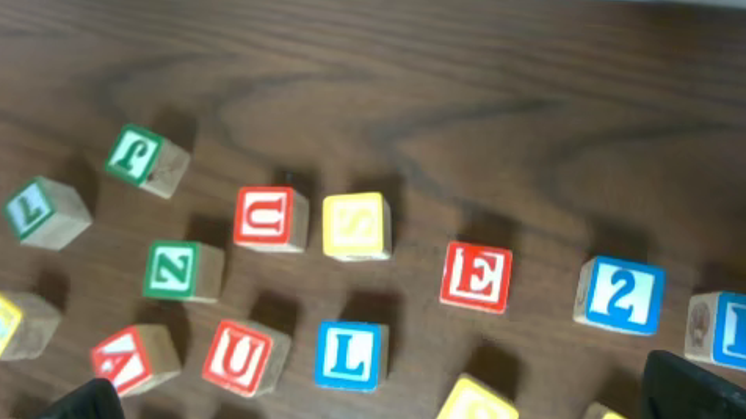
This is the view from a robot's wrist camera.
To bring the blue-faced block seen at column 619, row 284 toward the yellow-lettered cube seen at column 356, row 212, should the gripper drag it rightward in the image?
no
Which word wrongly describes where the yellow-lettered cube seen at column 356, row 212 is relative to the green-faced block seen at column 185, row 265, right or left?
left
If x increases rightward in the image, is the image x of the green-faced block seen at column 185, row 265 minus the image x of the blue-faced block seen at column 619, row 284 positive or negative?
negative
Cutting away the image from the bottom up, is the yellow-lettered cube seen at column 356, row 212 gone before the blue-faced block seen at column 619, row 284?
no
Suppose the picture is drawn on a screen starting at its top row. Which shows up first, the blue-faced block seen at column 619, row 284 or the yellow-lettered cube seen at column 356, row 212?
the yellow-lettered cube
